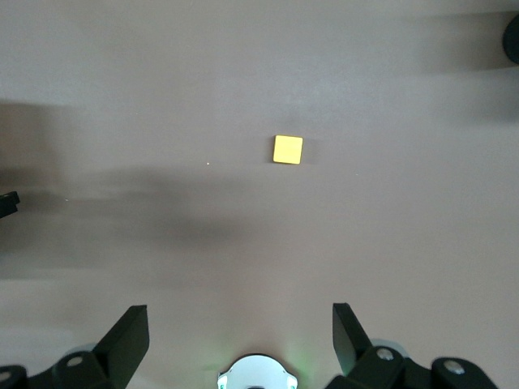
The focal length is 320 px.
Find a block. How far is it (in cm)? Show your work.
Position in the image: (287, 146)
Opposite edges: (274, 148), (301, 151)
Size in pixels = √((301 − 274)² + (151 − 148)²) = 27 px
True size ≈ 5.1 cm
Depth = focal length × true size / size in pixels = 320 × 5.1 / 27 = 60.4 cm
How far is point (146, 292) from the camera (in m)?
0.703
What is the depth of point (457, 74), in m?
0.589
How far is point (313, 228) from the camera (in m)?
0.662
